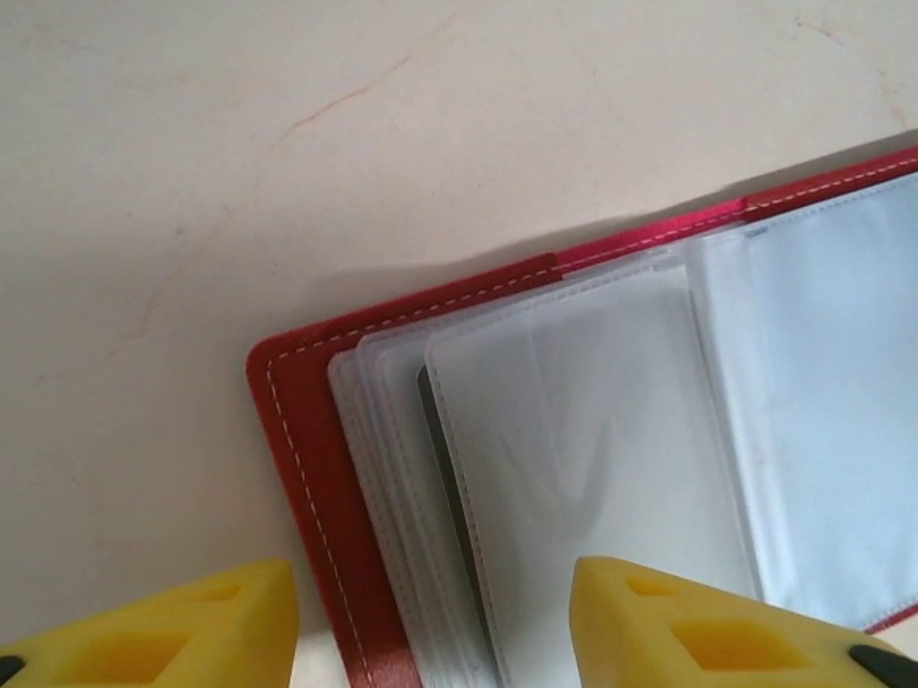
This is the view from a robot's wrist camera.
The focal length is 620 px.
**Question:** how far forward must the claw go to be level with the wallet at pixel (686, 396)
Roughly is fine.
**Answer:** 4 cm

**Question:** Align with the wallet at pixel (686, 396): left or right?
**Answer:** right

